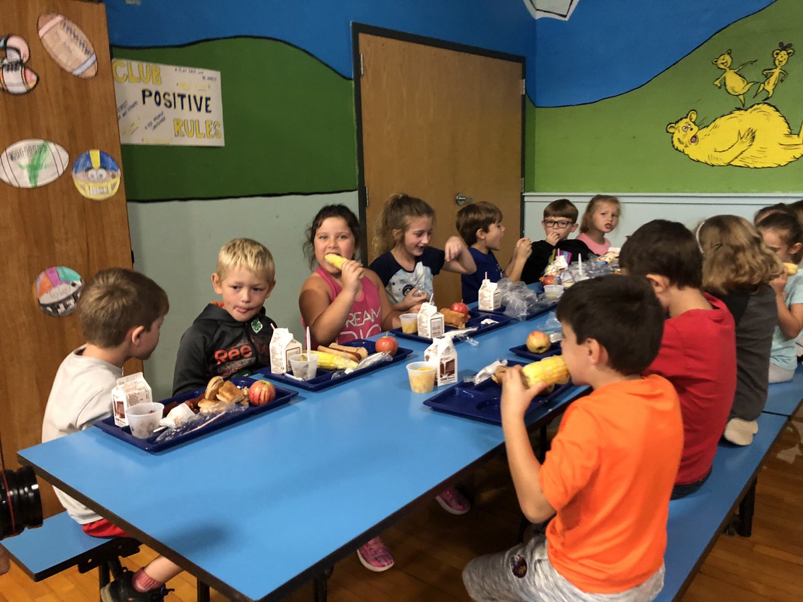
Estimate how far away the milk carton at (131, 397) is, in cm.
155.3
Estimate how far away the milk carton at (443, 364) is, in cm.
185.5
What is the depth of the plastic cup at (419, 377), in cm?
179.5
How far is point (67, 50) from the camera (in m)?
2.51
